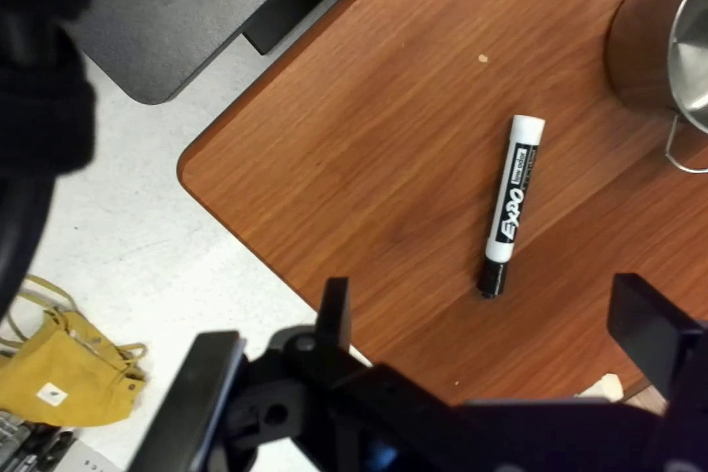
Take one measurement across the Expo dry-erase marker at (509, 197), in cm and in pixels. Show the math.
Actual size ≈ 12.4 cm
Edge pixels: (484, 297), (530, 116)
Size in the image = √((530 - 484)² + (297 - 116)²) = 187 px
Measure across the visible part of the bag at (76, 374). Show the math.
Actual size ≈ 32.8 cm
Edge pixels: (9, 338), (134, 406)
Size in the image = √((134 - 9)² + (406 - 338)²) = 142 px
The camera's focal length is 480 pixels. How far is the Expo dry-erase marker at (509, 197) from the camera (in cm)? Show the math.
Distance from the camera = focal length · actual size / size in the image = 480 · 12.4 / 187 = 31.8 cm
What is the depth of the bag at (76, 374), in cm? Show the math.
Distance from the camera = focal length · actual size / size in the image = 480 · 32.8 / 142 = 110.9 cm
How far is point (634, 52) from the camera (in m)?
0.259
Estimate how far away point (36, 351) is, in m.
1.080
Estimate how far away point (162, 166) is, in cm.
100.6
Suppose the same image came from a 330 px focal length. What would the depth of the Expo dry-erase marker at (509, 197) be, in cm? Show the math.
Distance from the camera = focal length · actual size / size in the image = 330 · 12.4 / 187 = 21.9 cm
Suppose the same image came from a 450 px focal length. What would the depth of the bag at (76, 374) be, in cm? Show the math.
Distance from the camera = focal length · actual size / size in the image = 450 · 32.8 / 142 = 103.9 cm
